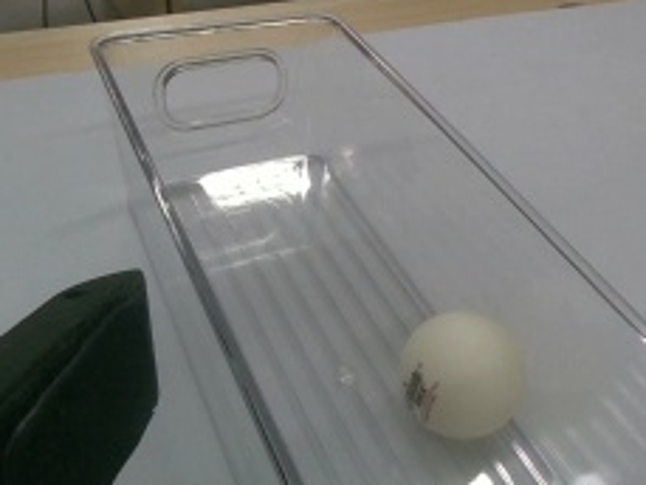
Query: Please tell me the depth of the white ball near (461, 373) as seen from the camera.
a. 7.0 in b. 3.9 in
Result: a
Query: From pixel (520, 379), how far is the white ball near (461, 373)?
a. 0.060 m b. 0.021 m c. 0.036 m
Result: b
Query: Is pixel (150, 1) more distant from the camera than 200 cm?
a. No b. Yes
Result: a
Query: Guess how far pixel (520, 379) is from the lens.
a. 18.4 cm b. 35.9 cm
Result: a
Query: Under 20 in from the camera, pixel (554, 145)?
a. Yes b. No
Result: a
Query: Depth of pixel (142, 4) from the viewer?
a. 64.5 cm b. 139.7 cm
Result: b
